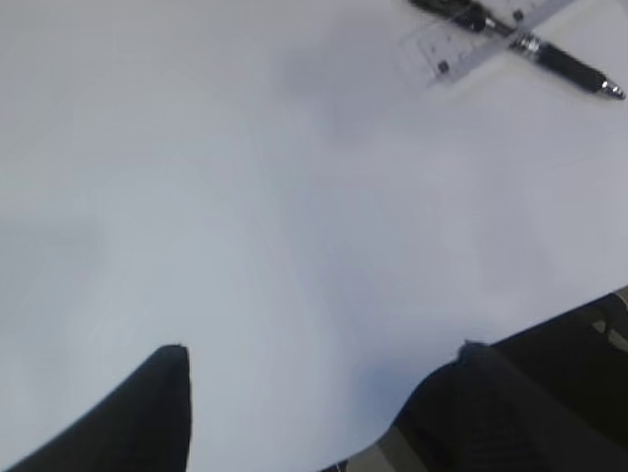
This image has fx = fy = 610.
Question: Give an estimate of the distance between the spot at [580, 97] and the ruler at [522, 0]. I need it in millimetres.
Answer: Roughly 64 mm.

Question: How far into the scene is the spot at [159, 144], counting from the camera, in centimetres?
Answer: Looks like 32.9 cm.

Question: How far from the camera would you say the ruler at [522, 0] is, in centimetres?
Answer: About 34.6 cm from the camera.

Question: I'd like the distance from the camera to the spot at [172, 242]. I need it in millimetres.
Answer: Somewhere near 329 mm.

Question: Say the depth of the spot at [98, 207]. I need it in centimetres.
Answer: About 32.6 cm from the camera.

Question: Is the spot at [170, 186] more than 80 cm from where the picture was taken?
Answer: No

